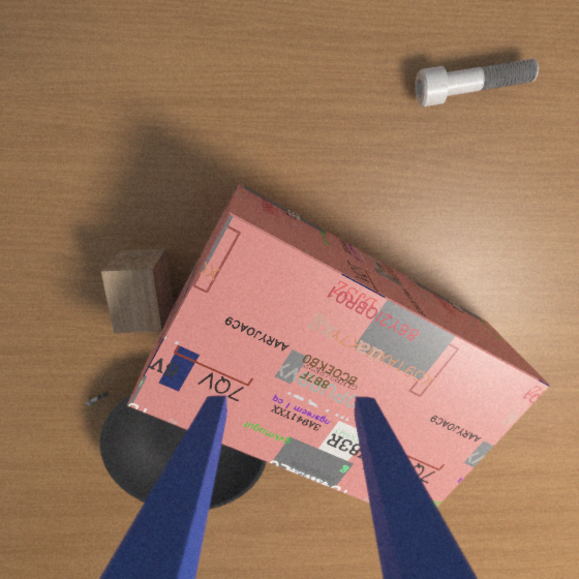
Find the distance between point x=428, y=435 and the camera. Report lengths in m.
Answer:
0.249m, roughly.
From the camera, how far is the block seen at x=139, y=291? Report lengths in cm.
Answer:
The camera is 24.9cm from the block seen at x=139, y=291.
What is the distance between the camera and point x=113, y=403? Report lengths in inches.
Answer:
The depth is 12.6in.
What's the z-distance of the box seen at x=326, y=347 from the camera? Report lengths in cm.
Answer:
Close to 22.3cm.
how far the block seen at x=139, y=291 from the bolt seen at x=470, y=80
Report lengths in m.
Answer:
It's about 0.210m.
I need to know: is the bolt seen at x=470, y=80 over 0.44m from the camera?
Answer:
No.
